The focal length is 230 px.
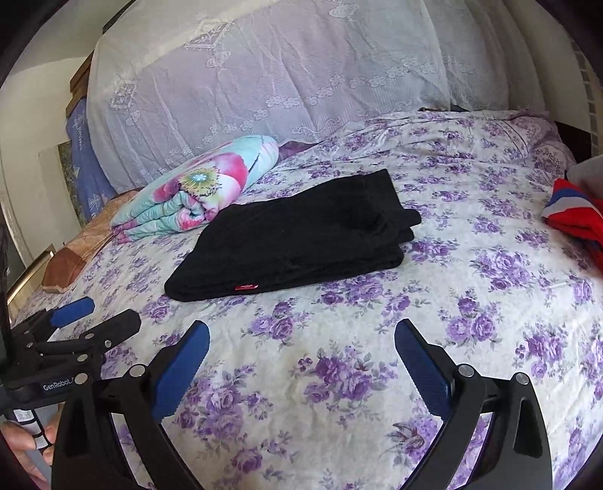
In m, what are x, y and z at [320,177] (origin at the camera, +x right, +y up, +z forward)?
(0.042, 0.189, 0.530)

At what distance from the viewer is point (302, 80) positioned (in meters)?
0.565

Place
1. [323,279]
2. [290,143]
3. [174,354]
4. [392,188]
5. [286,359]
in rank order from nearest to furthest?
1. [174,354]
2. [286,359]
3. [323,279]
4. [392,188]
5. [290,143]

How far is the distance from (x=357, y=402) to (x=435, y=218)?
0.248 metres

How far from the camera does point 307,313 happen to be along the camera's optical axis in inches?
7.80

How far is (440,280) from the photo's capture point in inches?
7.16

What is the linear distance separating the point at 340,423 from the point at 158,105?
1.024 m

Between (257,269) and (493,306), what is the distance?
231mm

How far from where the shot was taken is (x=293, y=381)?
146 millimetres

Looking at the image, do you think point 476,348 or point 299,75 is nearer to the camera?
point 476,348

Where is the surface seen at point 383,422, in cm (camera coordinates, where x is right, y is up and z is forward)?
(4.7, -9.7, 10.5)

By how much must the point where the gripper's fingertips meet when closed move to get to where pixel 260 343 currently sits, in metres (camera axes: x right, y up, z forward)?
(-0.036, -0.035, 0.051)

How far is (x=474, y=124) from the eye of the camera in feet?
1.404

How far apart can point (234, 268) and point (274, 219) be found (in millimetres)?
97

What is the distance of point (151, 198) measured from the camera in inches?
17.07

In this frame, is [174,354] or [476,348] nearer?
[174,354]

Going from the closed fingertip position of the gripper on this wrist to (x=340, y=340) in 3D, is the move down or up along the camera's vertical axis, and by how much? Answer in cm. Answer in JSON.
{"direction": "down", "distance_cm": 2.6}

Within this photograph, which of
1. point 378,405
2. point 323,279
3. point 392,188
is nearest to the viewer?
point 378,405

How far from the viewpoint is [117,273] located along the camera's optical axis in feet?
1.182

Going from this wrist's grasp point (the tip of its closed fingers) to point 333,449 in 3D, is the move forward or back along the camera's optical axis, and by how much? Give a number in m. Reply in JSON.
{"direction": "back", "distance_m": 0.031}

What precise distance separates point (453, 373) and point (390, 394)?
7.1 cm

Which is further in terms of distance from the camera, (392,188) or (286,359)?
(392,188)

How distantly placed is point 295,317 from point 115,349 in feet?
0.706

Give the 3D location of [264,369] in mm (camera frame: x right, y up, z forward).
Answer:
(-29, -84, 159)

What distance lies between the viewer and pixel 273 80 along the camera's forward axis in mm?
575

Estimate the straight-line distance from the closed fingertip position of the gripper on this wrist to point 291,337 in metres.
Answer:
0.058

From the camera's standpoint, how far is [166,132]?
69.6cm
